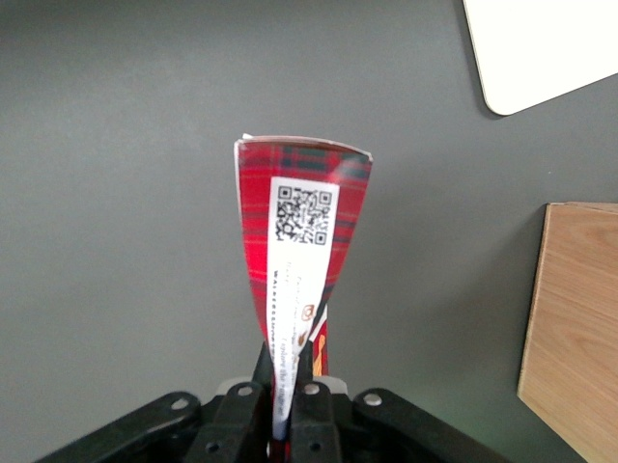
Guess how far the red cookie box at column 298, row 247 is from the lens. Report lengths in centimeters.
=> Approx. 10.8 cm
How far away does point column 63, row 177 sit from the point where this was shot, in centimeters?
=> Approx. 47.9 cm
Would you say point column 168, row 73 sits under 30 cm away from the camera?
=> No
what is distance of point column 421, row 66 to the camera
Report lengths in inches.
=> Approx. 20.3 in
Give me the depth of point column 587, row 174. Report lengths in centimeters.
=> Approx. 59.5 cm
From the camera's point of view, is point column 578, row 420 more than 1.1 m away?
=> No
